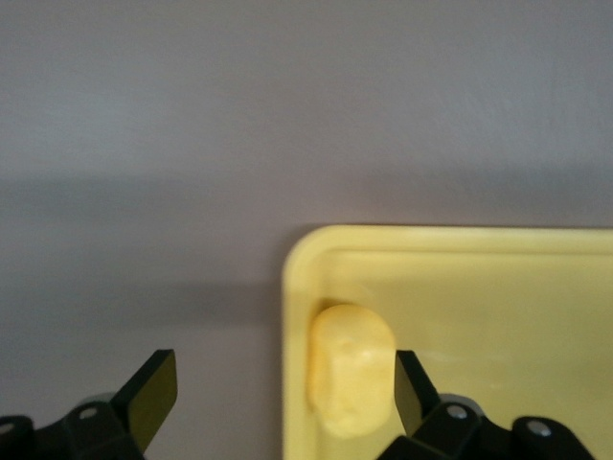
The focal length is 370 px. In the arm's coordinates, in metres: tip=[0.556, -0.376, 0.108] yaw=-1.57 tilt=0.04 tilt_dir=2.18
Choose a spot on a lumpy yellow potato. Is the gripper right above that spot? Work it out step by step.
Lumpy yellow potato: pixel (351, 381)
Where the gripper would land: (298, 311)
Gap right in the image ≈ 0.033 m
Gap up in the image ≈ -0.040 m
Image right, in the arm's axes = (cos(yaw), sin(yaw)) = (cos(-1.57), sin(-1.57)) = (0.001, -1.000)
Image up, in the arm's axes = (-sin(yaw), cos(yaw)) = (1.000, 0.001)
Move = gap right * image right + gap up * image up = 0.033 * (0.001, -1.000) + (-0.040) * (1.000, 0.001) = (-0.040, -0.033) m
New position = tip + move = (0.556, -0.376) + (-0.040, -0.033) = (0.516, -0.409) m
Distance to move = sqrt((-0.040)^2 + (-0.033)^2) = 0.052 m
Lined up (within 0.02 m)? 0.052 >= 0.02, so no
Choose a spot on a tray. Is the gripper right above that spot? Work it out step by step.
Tray: pixel (479, 287)
Where the gripper would land: (298, 311)
Gap right in the image ≈ 0.125 m
Gap up in the image ≈ 0.012 m
Image right, in the arm's axes = (cos(yaw), sin(yaw)) = (cos(-1.57), sin(-1.57)) = (0.001, -1.000)
Image up, in the arm's axes = (-sin(yaw), cos(yaw)) = (1.000, 0.001)
Move = gap right * image right + gap up * image up = 0.125 * (0.001, -1.000) + 0.012 * (1.000, 0.001) = (0.012, -0.125) m
New position = tip + move = (0.556, -0.376) + (0.012, -0.125) = (0.568, -0.501) m
Distance to move = sqrt(0.012^2 + (-0.125)^2) = 0.126 m
Lined up (within 0.02 m)? 0.126 >= 0.02, so no
